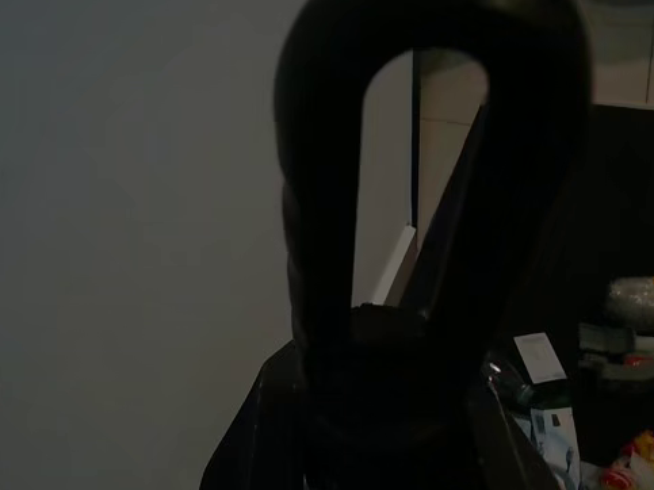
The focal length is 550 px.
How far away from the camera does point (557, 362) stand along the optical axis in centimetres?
77.1

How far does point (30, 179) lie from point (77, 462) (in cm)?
17.4

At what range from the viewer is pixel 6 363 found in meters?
0.268

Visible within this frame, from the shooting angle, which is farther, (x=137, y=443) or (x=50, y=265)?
(x=137, y=443)

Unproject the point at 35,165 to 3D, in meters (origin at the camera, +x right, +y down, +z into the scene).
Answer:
(-0.142, -0.038, 0.264)

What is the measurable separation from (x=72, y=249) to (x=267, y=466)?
260 millimetres

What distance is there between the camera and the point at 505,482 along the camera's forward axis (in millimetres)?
69

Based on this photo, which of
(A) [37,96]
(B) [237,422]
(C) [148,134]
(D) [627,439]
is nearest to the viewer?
(B) [237,422]

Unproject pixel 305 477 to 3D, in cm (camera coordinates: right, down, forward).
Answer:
(-0.3, 3.3, 7.6)

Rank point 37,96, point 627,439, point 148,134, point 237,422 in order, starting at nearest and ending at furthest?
point 237,422 → point 37,96 → point 148,134 → point 627,439

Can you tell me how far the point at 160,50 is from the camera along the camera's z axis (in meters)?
0.325

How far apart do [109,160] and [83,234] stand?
4.4 cm

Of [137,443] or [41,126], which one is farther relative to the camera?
[137,443]

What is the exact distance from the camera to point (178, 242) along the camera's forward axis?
0.372m

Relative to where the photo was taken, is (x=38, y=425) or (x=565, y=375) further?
(x=565, y=375)

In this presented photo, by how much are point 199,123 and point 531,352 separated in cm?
61.4

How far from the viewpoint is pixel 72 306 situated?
0.981ft

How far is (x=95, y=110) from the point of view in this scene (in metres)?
0.290

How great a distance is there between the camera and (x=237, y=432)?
0.248 feet

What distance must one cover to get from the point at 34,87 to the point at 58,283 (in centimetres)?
10.0

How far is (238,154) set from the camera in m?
0.418

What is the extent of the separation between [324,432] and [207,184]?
337mm

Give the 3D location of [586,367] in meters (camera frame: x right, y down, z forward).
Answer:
(0.361, 0.171, 0.748)
